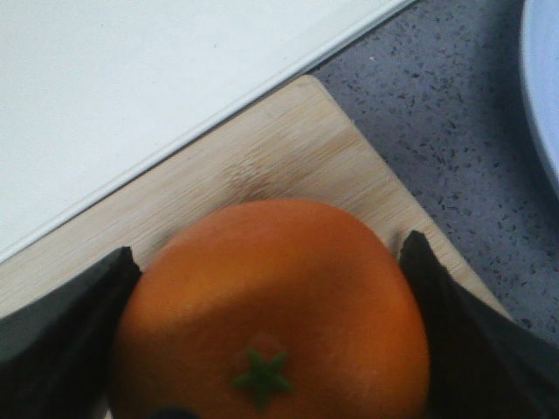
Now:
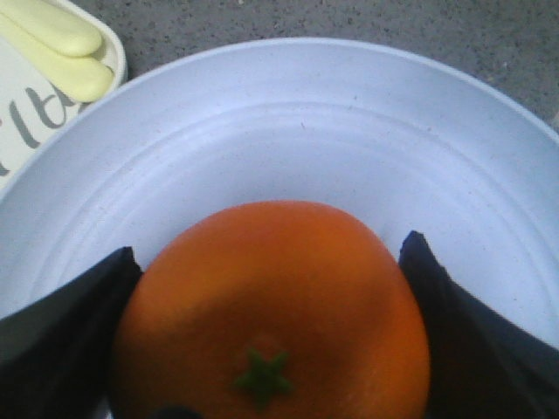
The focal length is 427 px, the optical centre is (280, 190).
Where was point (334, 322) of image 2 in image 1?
moved
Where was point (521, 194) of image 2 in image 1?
out of view
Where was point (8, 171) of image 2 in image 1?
out of view
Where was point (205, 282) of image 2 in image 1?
moved
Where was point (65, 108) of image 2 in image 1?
out of view
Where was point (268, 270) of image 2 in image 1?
moved
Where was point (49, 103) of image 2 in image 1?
out of view
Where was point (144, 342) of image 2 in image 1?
on the gripper
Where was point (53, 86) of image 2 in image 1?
out of view
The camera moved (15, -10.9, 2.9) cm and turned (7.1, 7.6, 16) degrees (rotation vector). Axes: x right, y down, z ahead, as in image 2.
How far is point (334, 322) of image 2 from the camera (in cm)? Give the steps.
Same point in image 1: it moved, so can't triangulate
Estimated depth ≈ 8.0 cm
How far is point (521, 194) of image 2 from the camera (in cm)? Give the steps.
Same point in image 1: out of view, so can't triangulate
Estimated depth ≈ 15.8 cm
